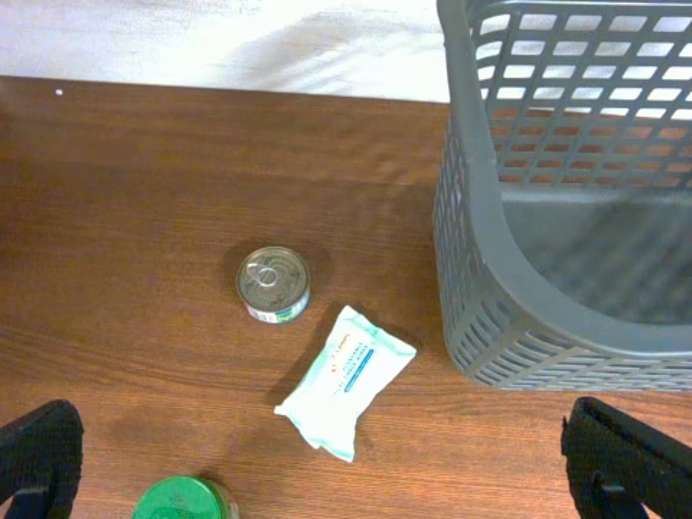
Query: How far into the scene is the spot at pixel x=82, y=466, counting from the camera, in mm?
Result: 82 millimeters
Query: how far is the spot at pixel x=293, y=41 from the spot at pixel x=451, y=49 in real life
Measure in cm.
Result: 35.8 centimeters
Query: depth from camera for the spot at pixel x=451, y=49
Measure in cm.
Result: 29.1 centimeters
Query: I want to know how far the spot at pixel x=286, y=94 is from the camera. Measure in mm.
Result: 655 millimeters
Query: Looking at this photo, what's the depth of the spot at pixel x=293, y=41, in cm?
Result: 58.9 centimeters
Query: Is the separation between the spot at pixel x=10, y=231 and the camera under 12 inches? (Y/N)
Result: N
